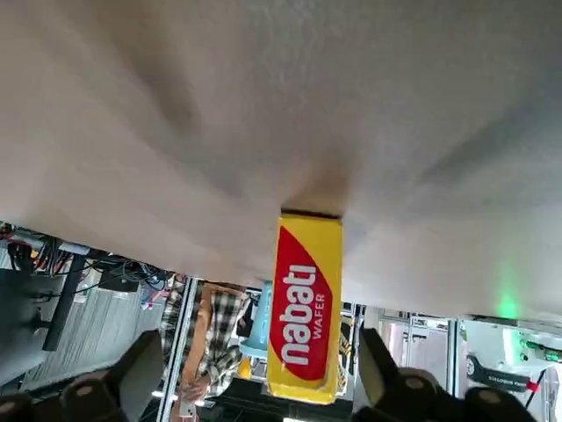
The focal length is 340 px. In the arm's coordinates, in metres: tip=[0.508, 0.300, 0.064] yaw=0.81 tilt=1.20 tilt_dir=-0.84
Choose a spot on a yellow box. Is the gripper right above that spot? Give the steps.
Yellow box: pixel (303, 347)
Going straight down, the gripper lands at: (288, 197)
Offset right in the image ≈ 0.020 m
Offset up in the image ≈ -0.012 m
Image right, in the arm's axes = (cos(yaw), sin(yaw)) = (cos(0.81), sin(0.81)) = (0.689, 0.724)
Image up, in the arm's axes = (-sin(yaw), cos(yaw)) = (-0.724, 0.689)
Move = offset right × image right + offset up × image up = 0.020 × (0.689, 0.724) + (-0.012) × (-0.724, 0.689) = (0.022, 0.006) m
Target = tip + move = (0.508, 0.300) + (0.022, 0.006) = (0.530, 0.306) m
Length of the move = √(0.022² + 0.006²) = 0.023 m
Lined up (within 0.02 m)? 0.023 ≥ 0.02, so no
